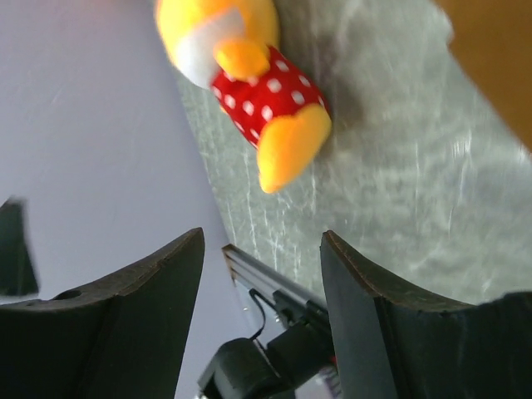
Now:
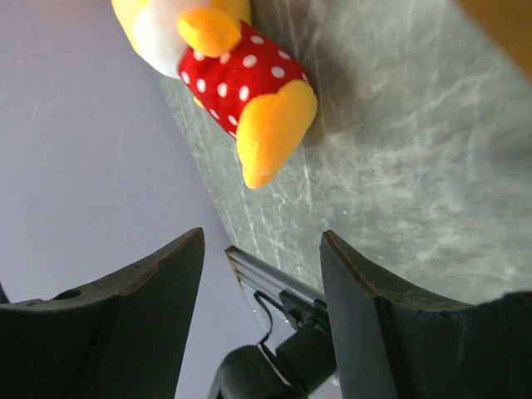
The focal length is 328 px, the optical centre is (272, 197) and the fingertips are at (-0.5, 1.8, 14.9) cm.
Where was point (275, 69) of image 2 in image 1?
[296, 94]
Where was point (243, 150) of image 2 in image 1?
[263, 162]
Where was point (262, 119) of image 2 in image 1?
[281, 138]
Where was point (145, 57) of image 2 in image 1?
[182, 70]
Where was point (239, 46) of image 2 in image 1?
[267, 74]
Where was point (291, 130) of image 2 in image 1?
[305, 148]
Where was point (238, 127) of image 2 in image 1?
[260, 142]
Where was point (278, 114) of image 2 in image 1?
[296, 135]
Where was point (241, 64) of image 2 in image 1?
[267, 88]
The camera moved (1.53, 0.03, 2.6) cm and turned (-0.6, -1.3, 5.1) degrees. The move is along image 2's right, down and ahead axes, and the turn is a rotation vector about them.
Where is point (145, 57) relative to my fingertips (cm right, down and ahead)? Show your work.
Same point in image 1: (182, 70)
Lens distortion: small
Without the rotation = (182, 70) rotated by (0.6, 1.3, -5.1) degrees = (179, 75)
Disparity in x = 179 - 145 = 34 px
Pixels from centre = 179 - 272 = -93 px
Depth = (focal length × move right - pixels from centre × move ahead) / disparity = (328 × 1.53 - (-93) × 2.6) / 34 = (501.84 - (-241.8)) / 34 = 743.64 / 34 = 21.9 cm
Right of the camera = (x - centre x) × depth / focal length = (145 - 272) × 21.9 / 328 = -8.5 cm
Down from the camera = (y - centre y) × depth / focal length = (57 - 197) × 21.9 / 328 = -9.3 cm
From the fingertips = (right, down, depth) - fingertips = (-8.5, -9.3, 21.9) - (-0.5, 1.8, 14.9) = (-8.0, -11.1, 7.0) cm
Between the fingers? no
